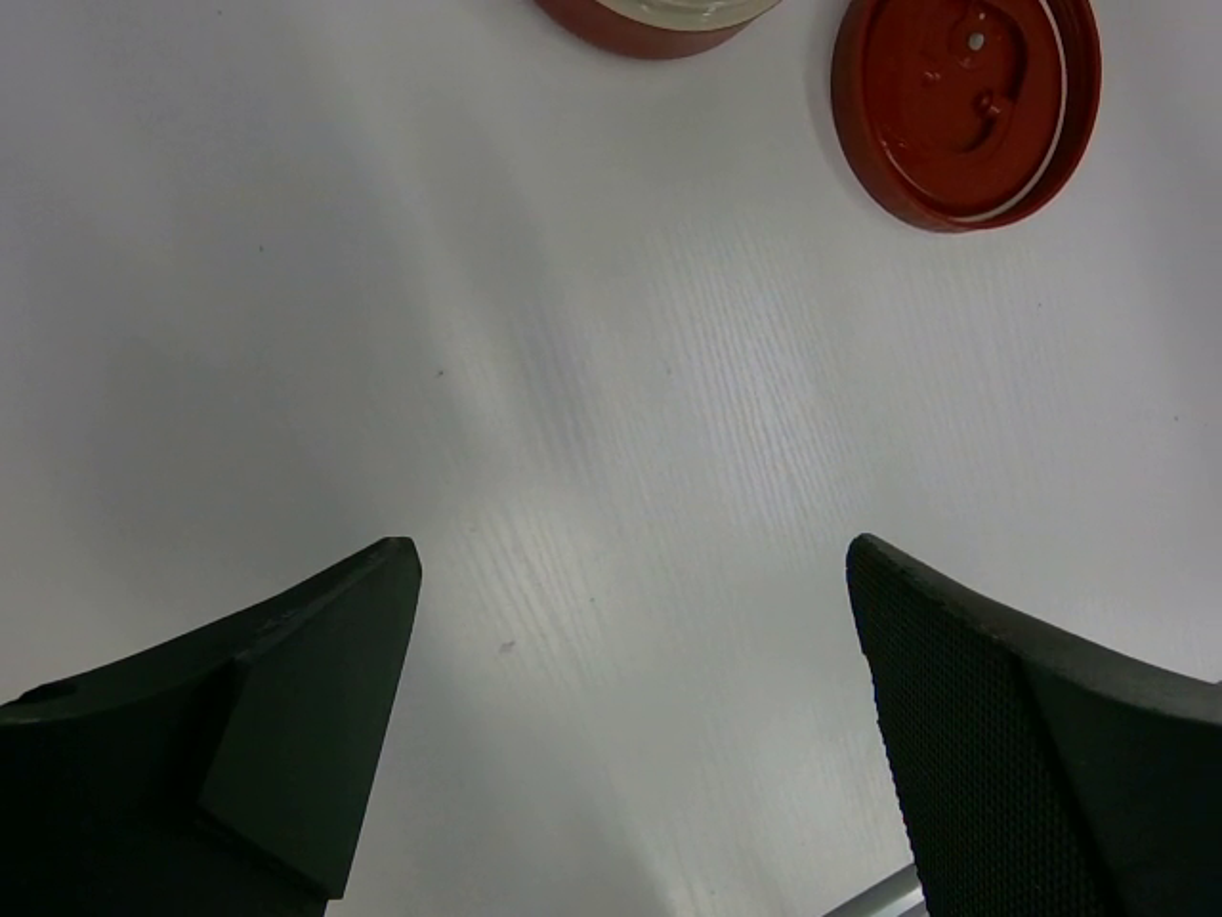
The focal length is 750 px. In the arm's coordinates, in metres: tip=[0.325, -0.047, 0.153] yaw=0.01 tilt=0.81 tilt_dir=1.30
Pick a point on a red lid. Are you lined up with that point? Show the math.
Red lid: at (965, 100)
Where the gripper would land if it went straight down: (530, 476)
Offset right in the image: about 0.182 m
Offset up in the image: about 0.150 m
Image right, in the arm's axes = (cos(yaw), sin(yaw)) = (cos(0.01), sin(0.01)) = (1.000, 0.010)
Image up, in the arm's axes = (-sin(yaw), cos(yaw)) = (-0.010, 1.000)
Move = offset right * image right + offset up * image up = 0.182 * (1.000, 0.010) + 0.150 * (-0.010, 1.000) = (0.180, 0.152) m
Goal = tip + move = (0.325, -0.047) + (0.180, 0.152) = (0.505, 0.105) m
Distance to move = sqrt(0.180^2 + 0.152^2) = 0.236 m
Lined up (within 0.02 m)? 0.236 >= 0.02, so no
